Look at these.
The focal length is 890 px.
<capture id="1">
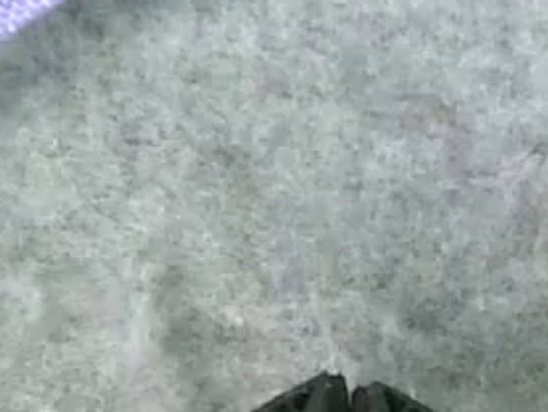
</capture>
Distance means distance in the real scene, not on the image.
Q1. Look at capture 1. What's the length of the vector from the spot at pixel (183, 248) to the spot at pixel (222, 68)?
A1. approx. 1.2 inches

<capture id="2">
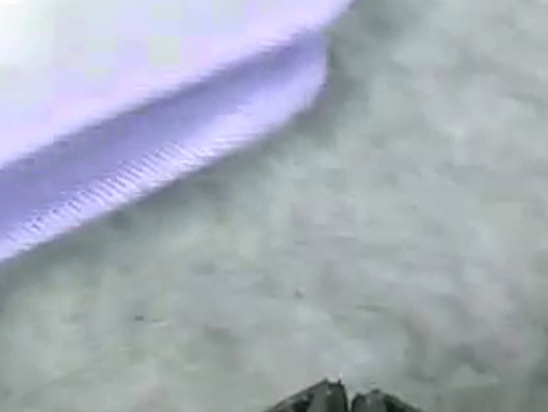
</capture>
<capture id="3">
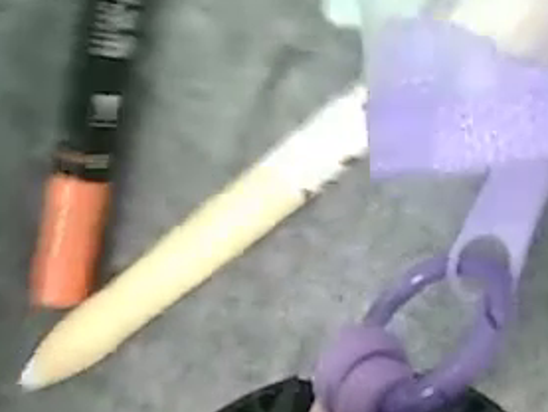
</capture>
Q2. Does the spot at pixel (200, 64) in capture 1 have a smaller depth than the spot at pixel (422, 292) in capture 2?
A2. yes

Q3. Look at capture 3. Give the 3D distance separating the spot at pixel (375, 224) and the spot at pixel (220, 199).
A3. approx. 1.2 inches

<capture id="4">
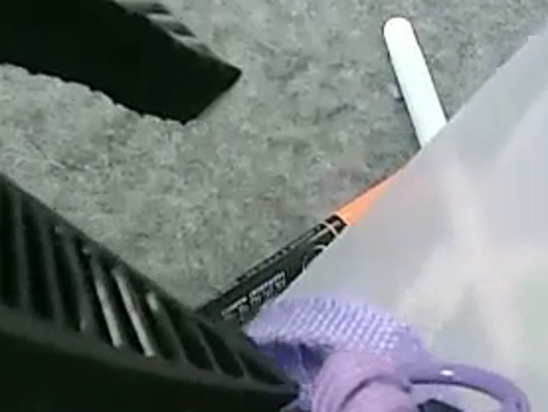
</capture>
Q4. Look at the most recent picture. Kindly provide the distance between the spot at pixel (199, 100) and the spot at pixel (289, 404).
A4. approx. 2.3 inches

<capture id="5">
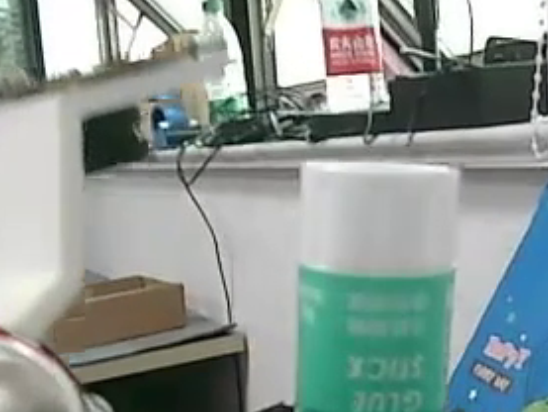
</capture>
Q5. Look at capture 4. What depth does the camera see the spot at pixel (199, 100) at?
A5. approx. 6.1 inches

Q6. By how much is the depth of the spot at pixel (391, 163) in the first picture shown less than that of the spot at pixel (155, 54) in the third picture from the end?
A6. 1.3 inches

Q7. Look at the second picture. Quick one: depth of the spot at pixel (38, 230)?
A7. approx. 6.4 inches

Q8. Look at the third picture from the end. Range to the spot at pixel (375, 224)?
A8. approx. 6.8 inches

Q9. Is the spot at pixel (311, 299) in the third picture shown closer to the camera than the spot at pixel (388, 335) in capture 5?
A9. no

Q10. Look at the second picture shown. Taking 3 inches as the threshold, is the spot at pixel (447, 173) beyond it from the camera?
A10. yes

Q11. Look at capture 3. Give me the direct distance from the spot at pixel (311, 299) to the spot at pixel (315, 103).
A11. approx. 1.5 inches

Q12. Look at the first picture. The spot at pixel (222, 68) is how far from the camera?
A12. approx. 6.0 inches

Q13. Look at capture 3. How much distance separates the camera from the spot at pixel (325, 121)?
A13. approx. 6.5 inches

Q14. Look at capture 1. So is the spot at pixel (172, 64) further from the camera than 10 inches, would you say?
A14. no

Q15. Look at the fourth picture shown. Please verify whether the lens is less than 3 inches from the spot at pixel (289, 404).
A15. no

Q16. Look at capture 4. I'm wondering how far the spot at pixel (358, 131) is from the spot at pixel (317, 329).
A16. approx. 7.7 inches

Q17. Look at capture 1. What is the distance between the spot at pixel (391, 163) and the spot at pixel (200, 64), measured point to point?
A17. approx. 1.4 inches

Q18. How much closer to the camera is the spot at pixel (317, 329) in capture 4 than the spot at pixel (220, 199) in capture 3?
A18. 1.4 inches

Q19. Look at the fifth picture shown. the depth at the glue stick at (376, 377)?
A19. approx. 4.4 inches

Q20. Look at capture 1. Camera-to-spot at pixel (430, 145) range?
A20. approx. 5.7 inches

